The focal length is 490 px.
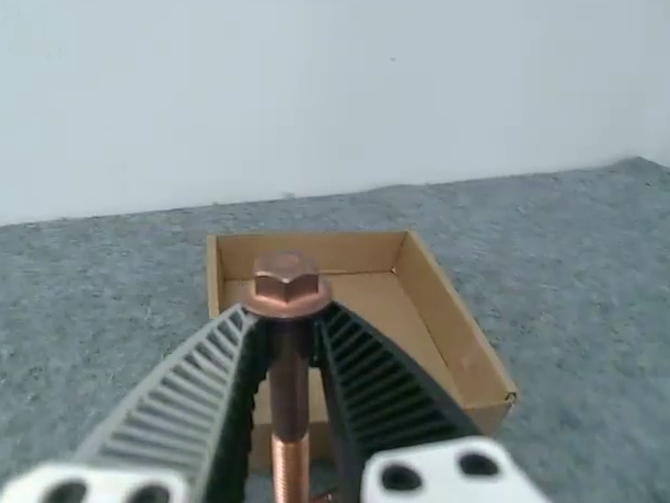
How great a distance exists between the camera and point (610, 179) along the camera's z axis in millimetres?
675

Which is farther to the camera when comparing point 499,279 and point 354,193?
point 354,193

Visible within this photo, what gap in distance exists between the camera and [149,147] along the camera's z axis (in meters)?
0.433

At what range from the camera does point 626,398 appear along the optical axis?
0.319m

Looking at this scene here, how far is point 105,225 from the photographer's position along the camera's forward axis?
17.32 inches

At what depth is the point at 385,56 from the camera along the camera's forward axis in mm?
472

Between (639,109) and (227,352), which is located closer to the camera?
(227,352)

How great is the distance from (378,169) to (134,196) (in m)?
0.252

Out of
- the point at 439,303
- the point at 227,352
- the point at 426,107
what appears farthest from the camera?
the point at 426,107

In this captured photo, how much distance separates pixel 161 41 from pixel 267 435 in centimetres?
31.3

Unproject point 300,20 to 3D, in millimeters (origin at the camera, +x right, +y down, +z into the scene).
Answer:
(-29, -197, 423)

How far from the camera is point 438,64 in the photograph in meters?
0.499

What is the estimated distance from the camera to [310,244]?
385 millimetres

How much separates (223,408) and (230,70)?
38.7cm

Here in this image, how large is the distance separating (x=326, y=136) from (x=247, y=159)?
8.2 centimetres

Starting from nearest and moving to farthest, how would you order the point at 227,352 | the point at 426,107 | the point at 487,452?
1. the point at 487,452
2. the point at 227,352
3. the point at 426,107

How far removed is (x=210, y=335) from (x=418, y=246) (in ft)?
0.967

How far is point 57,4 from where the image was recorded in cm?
35.0

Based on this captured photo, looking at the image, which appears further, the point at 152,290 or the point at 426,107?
the point at 426,107

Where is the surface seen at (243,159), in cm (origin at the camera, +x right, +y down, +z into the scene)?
(-8.8, -8.9, 47.5)

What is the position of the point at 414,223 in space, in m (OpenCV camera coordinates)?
(0.081, -0.029, 0.506)

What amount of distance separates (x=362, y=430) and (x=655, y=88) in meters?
0.731

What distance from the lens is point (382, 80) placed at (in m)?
0.485
